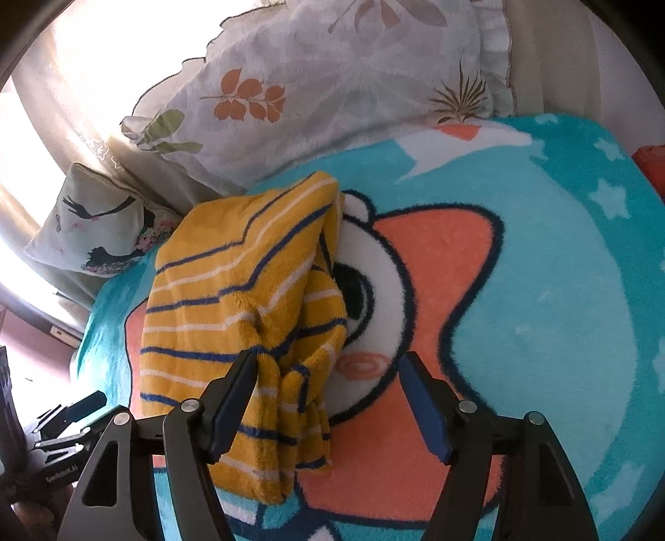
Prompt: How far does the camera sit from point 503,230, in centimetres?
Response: approx. 15.9 centimetres

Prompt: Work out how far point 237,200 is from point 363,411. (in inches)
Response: approx. 10.1 inches

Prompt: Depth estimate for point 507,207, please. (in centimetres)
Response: approx. 16.3 centimetres

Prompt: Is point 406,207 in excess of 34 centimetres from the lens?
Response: no

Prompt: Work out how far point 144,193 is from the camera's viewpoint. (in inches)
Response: approx. 14.2 inches

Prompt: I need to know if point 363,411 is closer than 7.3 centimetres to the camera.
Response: no

